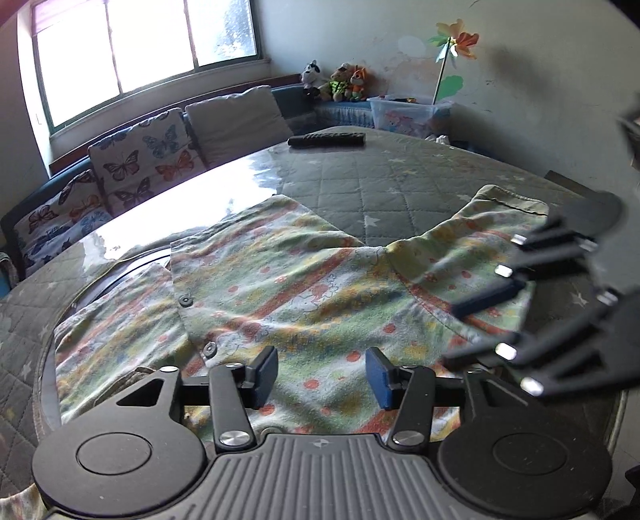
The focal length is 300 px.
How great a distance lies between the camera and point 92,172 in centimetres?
120.8

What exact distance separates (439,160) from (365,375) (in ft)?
1.414

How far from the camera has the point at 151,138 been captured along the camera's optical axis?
1.326 m

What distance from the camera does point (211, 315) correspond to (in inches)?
9.15

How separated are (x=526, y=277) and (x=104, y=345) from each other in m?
0.346

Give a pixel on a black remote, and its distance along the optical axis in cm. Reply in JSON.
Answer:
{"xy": [326, 139], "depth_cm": 56.8}

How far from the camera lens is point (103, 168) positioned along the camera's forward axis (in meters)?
1.224

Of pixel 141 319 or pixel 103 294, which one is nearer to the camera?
pixel 141 319

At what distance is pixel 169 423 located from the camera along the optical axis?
0.198 ft

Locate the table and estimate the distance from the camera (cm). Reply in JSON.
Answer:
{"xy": [400, 184], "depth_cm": 39.0}

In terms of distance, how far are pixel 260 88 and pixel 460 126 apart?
127.6cm

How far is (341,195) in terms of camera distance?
37.7 cm

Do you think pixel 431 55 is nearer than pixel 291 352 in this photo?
No

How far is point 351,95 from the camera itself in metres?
1.757

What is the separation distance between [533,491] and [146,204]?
592 mm

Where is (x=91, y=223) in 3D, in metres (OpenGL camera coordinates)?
(-1.192, 0.300, -1.167)

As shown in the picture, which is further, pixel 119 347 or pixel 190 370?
pixel 119 347

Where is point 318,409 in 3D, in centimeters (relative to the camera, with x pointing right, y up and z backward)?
(-0.2, -7.3, -15.8)

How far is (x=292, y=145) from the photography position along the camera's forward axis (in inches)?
23.35
